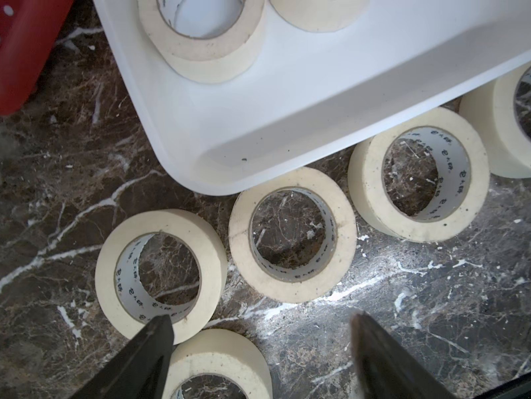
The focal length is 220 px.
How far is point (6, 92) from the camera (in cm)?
20.2
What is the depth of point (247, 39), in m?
0.195
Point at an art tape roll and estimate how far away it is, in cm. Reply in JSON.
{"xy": [127, 304], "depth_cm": 20.8}
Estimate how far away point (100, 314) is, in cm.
23.9
